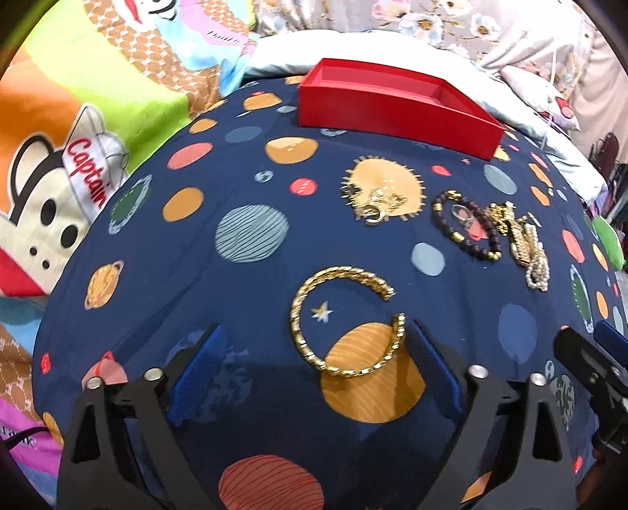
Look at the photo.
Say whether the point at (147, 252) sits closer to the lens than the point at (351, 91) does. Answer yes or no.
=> Yes
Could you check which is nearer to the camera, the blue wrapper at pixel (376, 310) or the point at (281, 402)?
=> Not in this picture
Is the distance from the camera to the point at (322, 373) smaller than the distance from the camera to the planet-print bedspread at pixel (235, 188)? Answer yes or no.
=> Yes
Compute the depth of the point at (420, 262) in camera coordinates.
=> About 14.3 centimeters
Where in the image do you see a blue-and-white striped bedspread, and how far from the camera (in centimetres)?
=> Not in view
